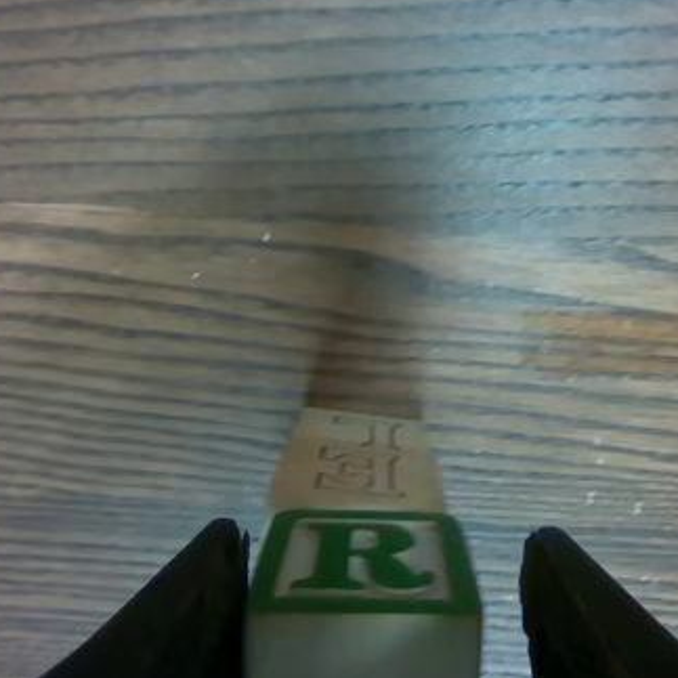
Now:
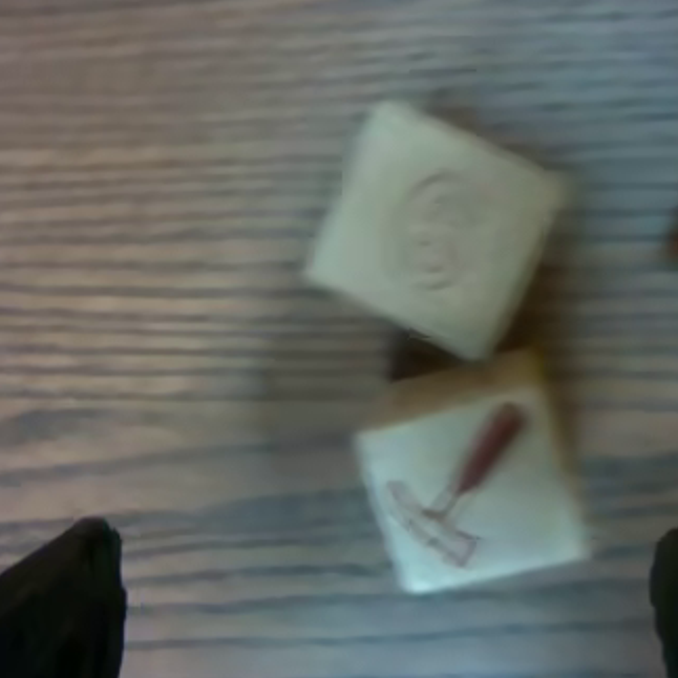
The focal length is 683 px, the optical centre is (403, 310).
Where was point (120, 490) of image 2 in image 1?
out of view
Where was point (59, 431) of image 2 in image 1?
out of view
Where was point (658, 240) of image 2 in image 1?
out of view
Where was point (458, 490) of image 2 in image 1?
out of view
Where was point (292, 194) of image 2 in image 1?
out of view
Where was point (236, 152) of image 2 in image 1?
out of view
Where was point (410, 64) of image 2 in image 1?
out of view
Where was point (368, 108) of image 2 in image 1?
out of view
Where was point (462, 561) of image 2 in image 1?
out of view
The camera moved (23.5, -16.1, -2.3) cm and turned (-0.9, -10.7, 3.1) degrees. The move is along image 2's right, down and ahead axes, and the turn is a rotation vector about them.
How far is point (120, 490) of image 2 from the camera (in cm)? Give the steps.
Match in image 1: out of view, so can't triangulate
Depth ≈ 14.9 cm
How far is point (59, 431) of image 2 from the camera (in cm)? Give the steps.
Match in image 1: out of view, so can't triangulate
Depth ≈ 14.9 cm
